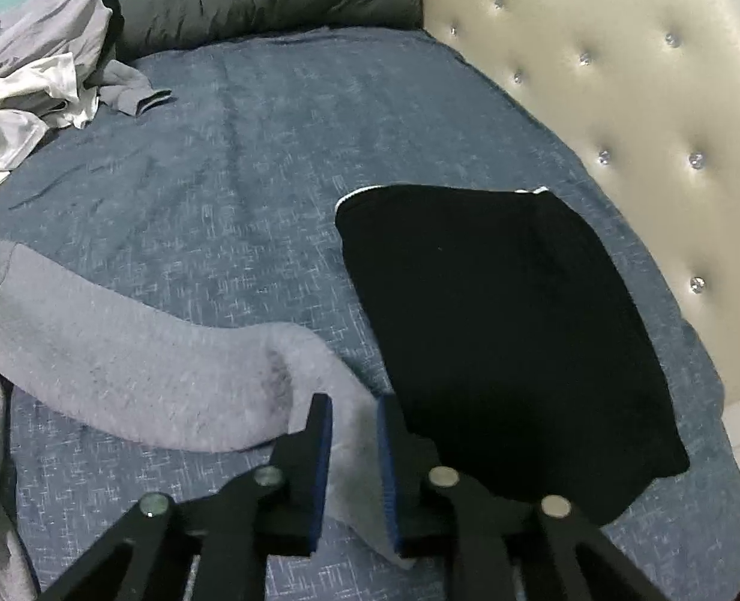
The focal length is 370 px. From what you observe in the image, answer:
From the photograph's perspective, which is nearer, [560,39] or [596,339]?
[596,339]

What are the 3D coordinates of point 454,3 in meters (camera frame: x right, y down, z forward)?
(0.159, -0.528, 0.485)

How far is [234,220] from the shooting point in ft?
1.027

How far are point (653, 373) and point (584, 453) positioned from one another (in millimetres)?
100

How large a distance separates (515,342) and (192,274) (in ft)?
0.825

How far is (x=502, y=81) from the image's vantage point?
486 millimetres

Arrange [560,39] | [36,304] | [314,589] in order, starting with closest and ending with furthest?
[314,589]
[36,304]
[560,39]

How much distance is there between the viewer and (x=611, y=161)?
364mm

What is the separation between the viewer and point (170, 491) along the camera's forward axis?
0.189 meters

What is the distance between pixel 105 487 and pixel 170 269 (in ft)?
0.606

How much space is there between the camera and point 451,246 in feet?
0.840

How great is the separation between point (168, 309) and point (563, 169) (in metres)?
0.444

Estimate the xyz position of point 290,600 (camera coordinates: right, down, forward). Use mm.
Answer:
(-45, 183, 166)

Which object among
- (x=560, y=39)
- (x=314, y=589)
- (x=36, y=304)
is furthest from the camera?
(x=560, y=39)

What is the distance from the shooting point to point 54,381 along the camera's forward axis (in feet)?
0.613

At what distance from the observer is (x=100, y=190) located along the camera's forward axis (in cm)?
32.0

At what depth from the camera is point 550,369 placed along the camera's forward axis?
0.223 meters

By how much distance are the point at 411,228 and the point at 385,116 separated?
229 mm

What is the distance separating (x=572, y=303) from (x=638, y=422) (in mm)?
106

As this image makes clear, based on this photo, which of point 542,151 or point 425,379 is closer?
point 425,379

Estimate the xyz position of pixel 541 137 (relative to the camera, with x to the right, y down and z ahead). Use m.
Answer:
(0.229, -0.216, 0.416)

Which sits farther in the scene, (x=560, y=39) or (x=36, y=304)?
(x=560, y=39)

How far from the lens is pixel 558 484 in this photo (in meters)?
0.187
